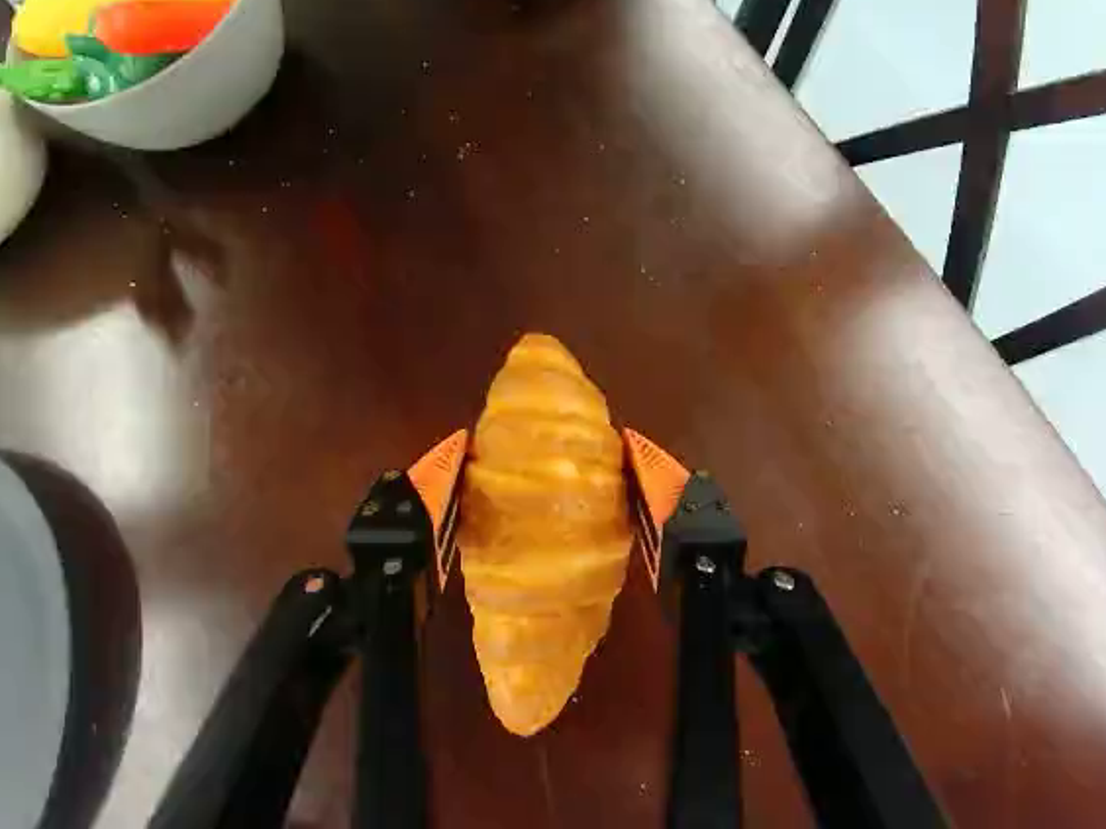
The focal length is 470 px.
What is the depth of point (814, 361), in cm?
22.1
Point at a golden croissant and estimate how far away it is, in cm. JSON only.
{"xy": [540, 577], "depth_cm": 15.4}
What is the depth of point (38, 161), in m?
0.295
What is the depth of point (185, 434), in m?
0.248
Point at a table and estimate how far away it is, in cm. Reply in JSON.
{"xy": [840, 536], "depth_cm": 19.8}
